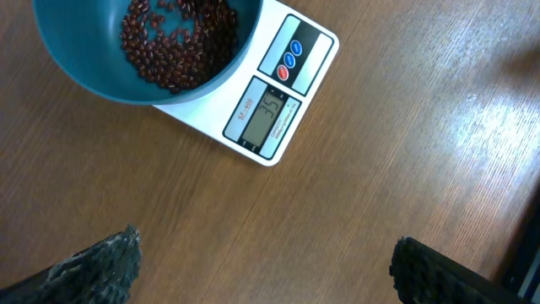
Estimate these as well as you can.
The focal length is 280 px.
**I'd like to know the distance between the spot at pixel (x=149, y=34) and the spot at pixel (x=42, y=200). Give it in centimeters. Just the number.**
21.1

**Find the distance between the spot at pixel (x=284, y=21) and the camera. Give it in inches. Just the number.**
10.9

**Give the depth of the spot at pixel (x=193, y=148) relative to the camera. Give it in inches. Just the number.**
11.5

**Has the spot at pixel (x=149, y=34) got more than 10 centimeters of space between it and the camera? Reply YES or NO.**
YES

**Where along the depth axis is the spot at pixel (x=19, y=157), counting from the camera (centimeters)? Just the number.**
29.4

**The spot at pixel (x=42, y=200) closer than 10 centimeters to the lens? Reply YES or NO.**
NO

